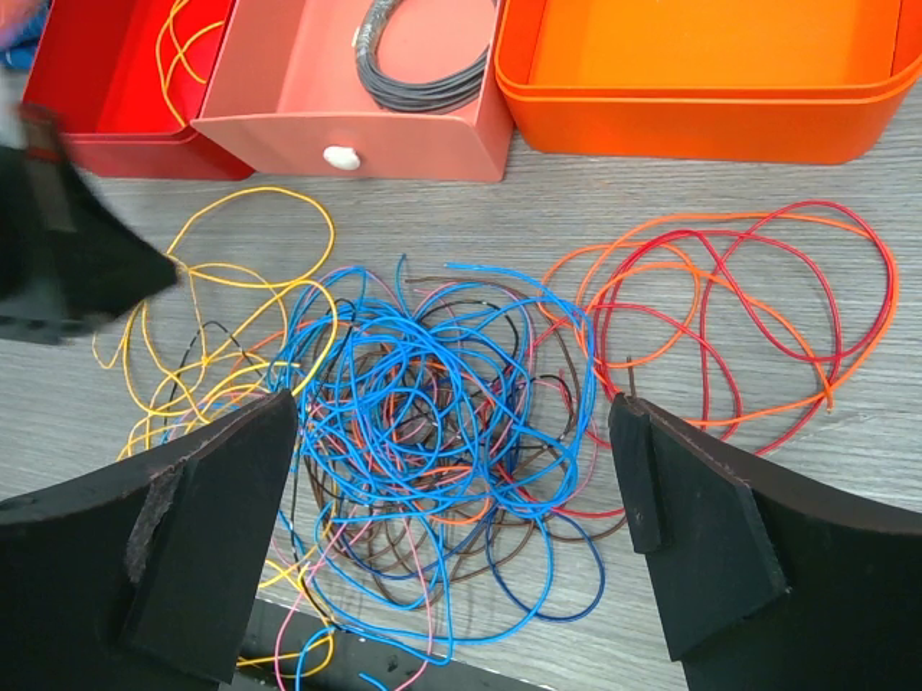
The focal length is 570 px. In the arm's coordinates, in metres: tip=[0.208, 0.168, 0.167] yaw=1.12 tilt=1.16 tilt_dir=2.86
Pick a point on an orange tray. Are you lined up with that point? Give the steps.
Orange tray: at (821, 107)
Where the gripper would land if lowered straight down: (563, 448)
Gap right in the image ≈ 0.122 m
Gap up in the image ≈ 0.135 m
Image right, in the arm's axes = (cos(yaw), sin(yaw)) = (cos(1.12), sin(1.12)) = (0.436, 0.900)
Image up, in the arm's axes = (-sin(yaw), cos(yaw)) = (-0.900, 0.436)
Move = gap right × image right + gap up × image up = 0.122 × (0.436, 0.900) + 0.135 × (-0.900, 0.436) = (-0.068, 0.169) m
Target = tip + move = (0.208, 0.168) + (-0.068, 0.169) = (0.140, 0.337) m
Length of the move = √((-0.068)² + 0.169²) = 0.182 m
Lined up (within 0.02 m)? 0.182 ≥ 0.02, so no
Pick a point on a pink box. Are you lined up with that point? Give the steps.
Pink box: at (285, 97)
Where the gripper would land if lowered straight down: (563, 448)
Gap right in the image ≈ -0.187 m
Gap up in the image ≈ 0.249 m
Image right, in the arm's axes = (cos(yaw), sin(yaw)) = (cos(1.12), sin(1.12)) = (0.436, 0.900)
Image up, in the arm's axes = (-sin(yaw), cos(yaw)) = (-0.900, 0.436)
Move = gap right × image right + gap up × image up = -0.187 × (0.436, 0.900) + 0.249 × (-0.900, 0.436) = (-0.306, -0.060) m
Target = tip + move = (0.208, 0.168) + (-0.306, -0.060) = (-0.098, 0.108) m
Length of the move = √((-0.306)² + (-0.060)²) = 0.312 m
Lined up (within 0.02 m)? 0.312 ≥ 0.02, so no
